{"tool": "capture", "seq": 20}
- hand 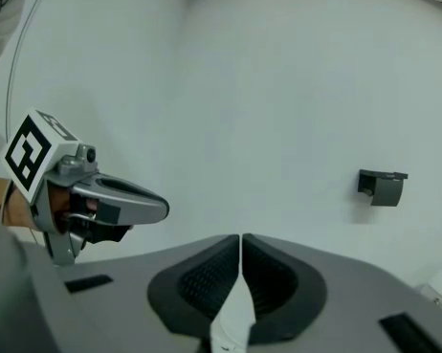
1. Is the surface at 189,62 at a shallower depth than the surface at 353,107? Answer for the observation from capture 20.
no
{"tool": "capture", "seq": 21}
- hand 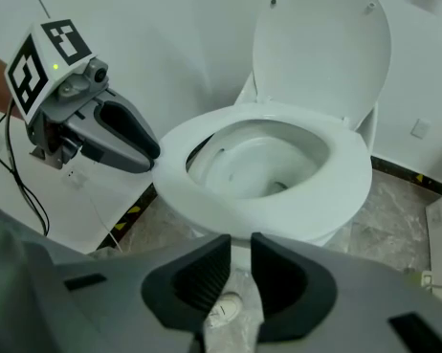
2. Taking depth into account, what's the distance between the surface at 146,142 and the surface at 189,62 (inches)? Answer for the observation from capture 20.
Approximately 21.5 inches.
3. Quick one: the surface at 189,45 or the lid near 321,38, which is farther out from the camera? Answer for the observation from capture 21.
The surface at 189,45 is more distant.
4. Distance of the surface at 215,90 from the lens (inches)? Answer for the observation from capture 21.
35.5 inches or so.
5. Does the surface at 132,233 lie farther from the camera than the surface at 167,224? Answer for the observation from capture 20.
no
